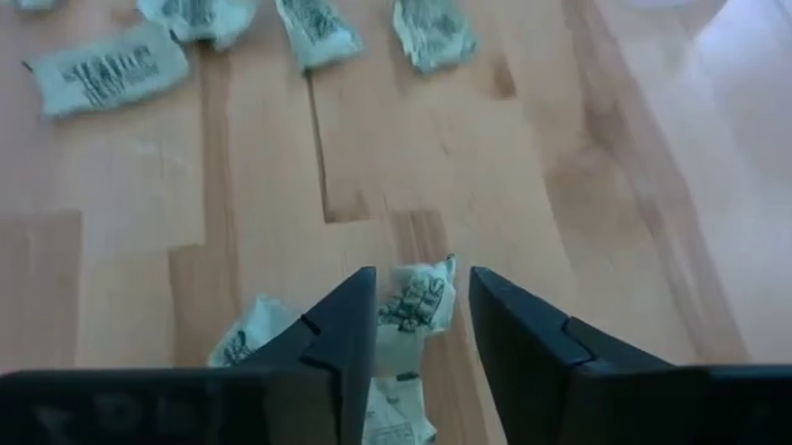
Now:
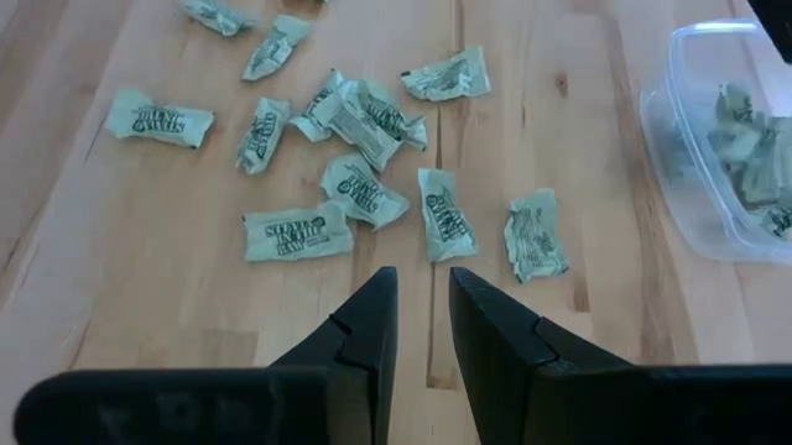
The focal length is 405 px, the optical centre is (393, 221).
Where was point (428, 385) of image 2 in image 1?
[327, 220]
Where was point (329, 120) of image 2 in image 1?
out of view
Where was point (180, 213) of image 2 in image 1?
out of view
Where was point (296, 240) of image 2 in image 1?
[111, 80]
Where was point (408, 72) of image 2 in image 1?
out of view
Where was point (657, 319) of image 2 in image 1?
[600, 87]
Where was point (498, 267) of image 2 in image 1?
[392, 63]
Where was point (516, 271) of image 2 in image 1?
[415, 60]
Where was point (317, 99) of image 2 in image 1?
out of view
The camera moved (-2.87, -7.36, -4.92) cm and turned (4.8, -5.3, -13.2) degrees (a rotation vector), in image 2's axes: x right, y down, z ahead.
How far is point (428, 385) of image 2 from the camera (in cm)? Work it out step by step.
Match in image 1: (327, 220)
Lens distortion: small
Without the rotation = (327, 220) rotated by (-4.8, 5.3, 13.2) degrees = (363, 243)
Disparity in y = 243 − 385 = -142 px
Pixels from centre = 243 − 221 = 22 px
Depth = (focal length × move down − pixels from centre × move ahead) / disparity = (405 × (-7.36) − 22 × (-4.92)) / (-142) = (-2980.8 − (-108.24)) / (-142) = -2872.56 / (-142) = 20.2 cm
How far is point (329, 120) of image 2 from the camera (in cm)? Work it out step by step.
Match in image 1: out of view, so can't triangulate
Depth ≈ 24.4 cm
